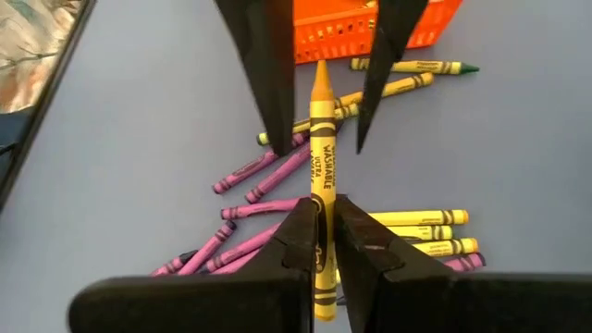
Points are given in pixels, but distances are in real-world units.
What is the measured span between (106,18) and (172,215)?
26.4 centimetres

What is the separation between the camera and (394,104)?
224 mm

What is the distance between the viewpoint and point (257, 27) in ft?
0.31

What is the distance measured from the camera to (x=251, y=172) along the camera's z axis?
229 millimetres

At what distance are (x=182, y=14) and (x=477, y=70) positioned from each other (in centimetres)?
28.4

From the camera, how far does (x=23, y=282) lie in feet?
0.82

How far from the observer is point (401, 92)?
224 millimetres

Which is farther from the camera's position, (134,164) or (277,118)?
(134,164)

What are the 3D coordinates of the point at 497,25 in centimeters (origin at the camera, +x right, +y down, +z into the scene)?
(15.3, -10.6, 22.5)

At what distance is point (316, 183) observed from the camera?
103 millimetres

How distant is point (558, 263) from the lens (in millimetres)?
168

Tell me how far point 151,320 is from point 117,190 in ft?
0.85

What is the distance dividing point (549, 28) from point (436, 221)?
16.7 cm

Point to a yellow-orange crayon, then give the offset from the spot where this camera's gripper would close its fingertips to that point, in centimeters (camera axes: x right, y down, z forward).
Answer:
(320, 139), offset (-0.2, -2.7, -0.9)

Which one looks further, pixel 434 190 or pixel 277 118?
pixel 434 190

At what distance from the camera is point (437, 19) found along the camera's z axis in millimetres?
200

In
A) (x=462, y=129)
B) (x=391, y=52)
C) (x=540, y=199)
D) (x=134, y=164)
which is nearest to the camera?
(x=391, y=52)

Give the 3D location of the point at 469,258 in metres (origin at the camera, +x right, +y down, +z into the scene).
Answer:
(0.103, 0.055, 0.175)
